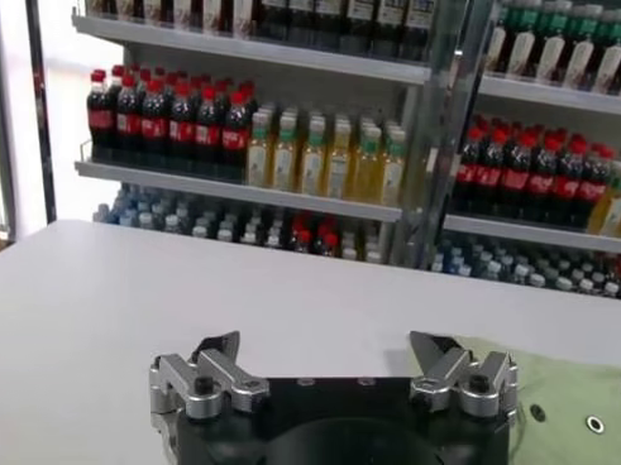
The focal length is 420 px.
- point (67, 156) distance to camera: 171.7 cm
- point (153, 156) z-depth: 110.8 cm
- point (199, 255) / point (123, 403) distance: 26.1 cm
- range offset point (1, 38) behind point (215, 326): 116.9 cm
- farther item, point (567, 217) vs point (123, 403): point (567, 217)
